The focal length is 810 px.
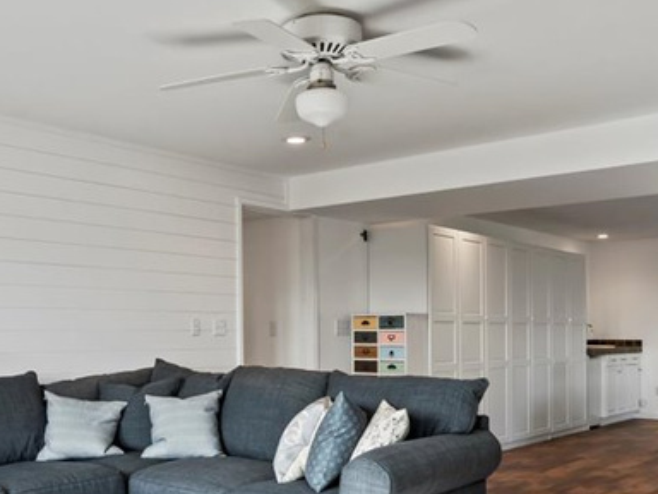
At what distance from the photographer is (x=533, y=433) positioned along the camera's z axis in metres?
7.89

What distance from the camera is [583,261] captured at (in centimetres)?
926

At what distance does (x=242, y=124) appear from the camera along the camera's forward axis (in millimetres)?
4657

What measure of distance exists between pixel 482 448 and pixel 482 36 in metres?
1.67

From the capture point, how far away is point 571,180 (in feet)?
17.0

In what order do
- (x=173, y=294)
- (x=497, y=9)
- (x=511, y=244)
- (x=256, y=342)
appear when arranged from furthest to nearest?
(x=511, y=244)
(x=256, y=342)
(x=173, y=294)
(x=497, y=9)

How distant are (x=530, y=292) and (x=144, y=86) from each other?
525cm

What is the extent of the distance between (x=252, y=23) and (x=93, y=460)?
2.29 meters

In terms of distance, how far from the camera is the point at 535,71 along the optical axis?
12.7ft

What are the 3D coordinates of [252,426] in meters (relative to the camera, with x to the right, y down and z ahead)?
(-0.39, 0.92, 4.02)

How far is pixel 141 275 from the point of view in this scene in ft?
16.8

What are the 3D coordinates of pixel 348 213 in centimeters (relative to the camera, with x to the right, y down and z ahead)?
(13, -23, 637)

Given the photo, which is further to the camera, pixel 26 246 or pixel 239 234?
pixel 239 234

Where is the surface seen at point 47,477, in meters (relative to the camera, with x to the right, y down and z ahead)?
(-1.23, 1.00, 3.35)

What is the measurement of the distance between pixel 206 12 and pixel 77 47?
67 centimetres

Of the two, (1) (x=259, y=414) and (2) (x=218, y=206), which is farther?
(2) (x=218, y=206)

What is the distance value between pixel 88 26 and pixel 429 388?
6.75 feet

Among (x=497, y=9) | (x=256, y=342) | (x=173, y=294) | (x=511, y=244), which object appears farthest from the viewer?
(x=511, y=244)

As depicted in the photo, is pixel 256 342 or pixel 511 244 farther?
pixel 511 244

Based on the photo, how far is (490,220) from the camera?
8.02 meters

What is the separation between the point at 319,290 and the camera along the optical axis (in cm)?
659

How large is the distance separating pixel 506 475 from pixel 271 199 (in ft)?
8.99

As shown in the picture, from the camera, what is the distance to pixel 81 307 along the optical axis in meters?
4.75
